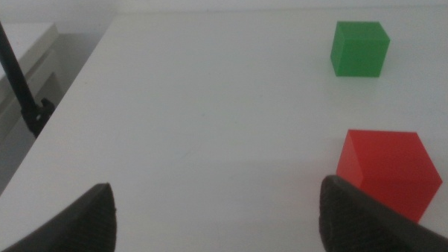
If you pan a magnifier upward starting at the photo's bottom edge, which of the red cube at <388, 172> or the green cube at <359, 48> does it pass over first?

The red cube.

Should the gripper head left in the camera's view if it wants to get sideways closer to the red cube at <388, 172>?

No.

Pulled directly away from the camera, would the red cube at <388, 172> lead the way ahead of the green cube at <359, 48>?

No.

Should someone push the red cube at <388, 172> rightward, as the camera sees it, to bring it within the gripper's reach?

No.

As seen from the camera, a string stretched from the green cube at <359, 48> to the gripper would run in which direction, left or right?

Left.

